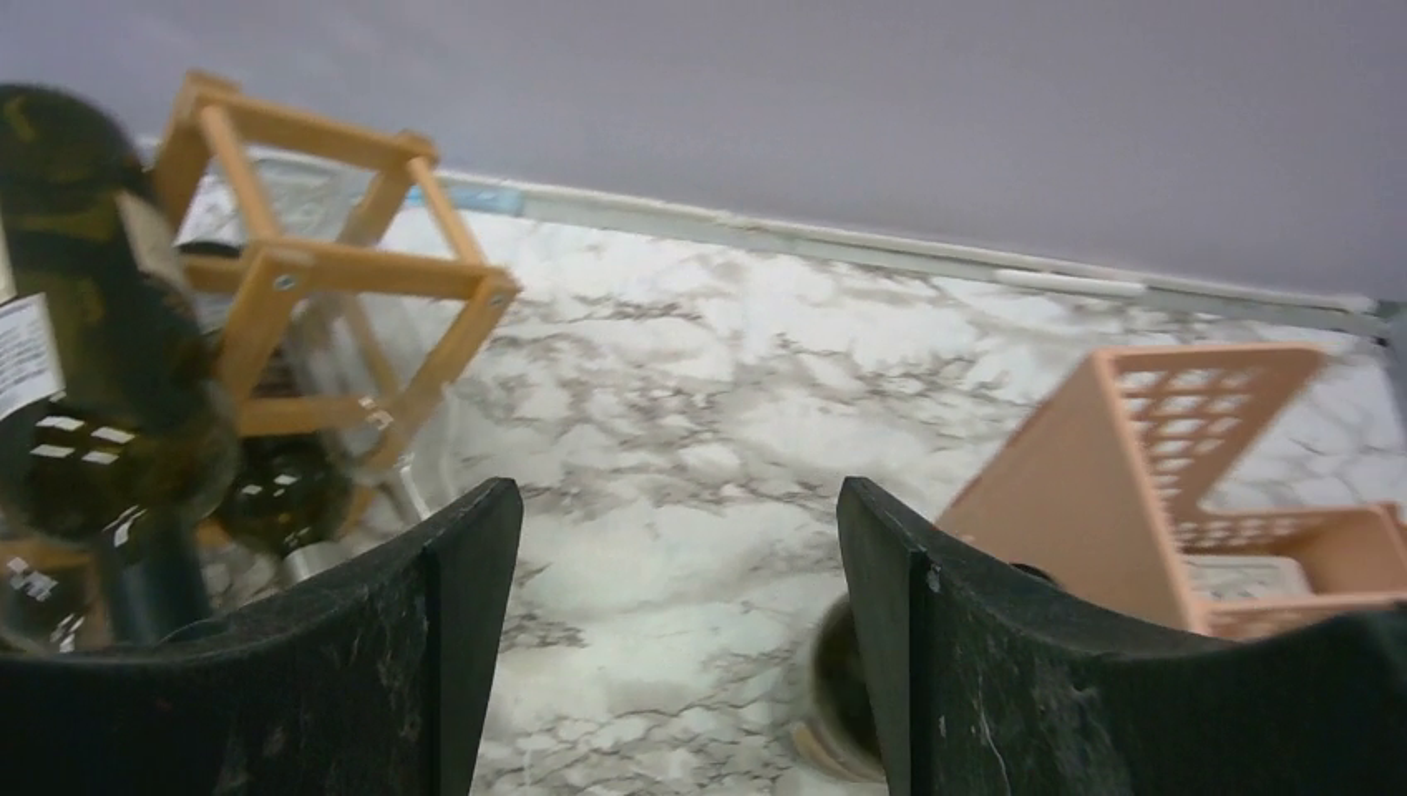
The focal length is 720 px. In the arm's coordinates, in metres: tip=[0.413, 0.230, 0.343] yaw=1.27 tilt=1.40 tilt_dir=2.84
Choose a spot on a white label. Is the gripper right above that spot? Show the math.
White label: at (32, 373)
Where the gripper would land: (696, 705)
Gap right in the image ≈ -0.218 m
Gap up in the image ≈ 0.069 m
Image right, in the arm's axes = (cos(yaw), sin(yaw)) = (cos(1.27), sin(1.27)) = (0.296, 0.955)
Image up, in the arm's axes = (-sin(yaw), cos(yaw)) = (-0.955, 0.296)
Move = gap right × image right + gap up × image up = -0.218 × (0.296, 0.955) + 0.069 × (-0.955, 0.296) = (-0.130, -0.188) m
Goal = tip + move = (0.413, 0.230) + (-0.130, -0.188) = (0.283, 0.042) m
Length of the move = √((-0.130)² + (-0.188)²) = 0.229 m
Lined up (within 0.02 m)? 0.229 ≥ 0.02, so no
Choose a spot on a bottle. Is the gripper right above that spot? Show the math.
Bottle: at (120, 446)
Where the gripper would land: (696, 705)
Gap right in the image ≈ -0.193 m
Gap up in the image ≈ 0.050 m
Image right, in the arm's axes = (cos(yaw), sin(yaw)) = (cos(1.27), sin(1.27)) = (0.296, 0.955)
Image up, in the arm's axes = (-sin(yaw), cos(yaw)) = (-0.955, 0.296)
Move = gap right × image right + gap up × image up = -0.193 × (0.296, 0.955) + 0.050 × (-0.955, 0.296) = (-0.105, -0.170) m
Goal = tip + move = (0.413, 0.230) + (-0.105, -0.170) = (0.308, 0.060) m
Length of the move = √((-0.105)² + (-0.170)²) = 0.200 m
Lined up (within 0.02 m)? 0.200 ≥ 0.02, so no
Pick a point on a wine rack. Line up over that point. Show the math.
Wine rack: at (306, 282)
Where the gripper would land: (696, 705)
Gap right in the image ≈ -0.163 m
Gap up in the image ≈ 0.136 m
Image right, in the arm's axes = (cos(yaw), sin(yaw)) = (cos(1.27), sin(1.27)) = (0.296, 0.955)
Image up, in the arm's axes = (-sin(yaw), cos(yaw)) = (-0.955, 0.296)
Move = gap right × image right + gap up × image up = -0.163 × (0.296, 0.955) + 0.136 × (-0.955, 0.296) = (-0.178, -0.115) m
Goal = tip + move = (0.413, 0.230) + (-0.178, -0.115) = (0.235, 0.115) m
Length of the move = √((-0.178)² + (-0.115)²) = 0.212 m
Lined up before the move (within 0.02 m)? 0.212 ≥ 0.02, so no
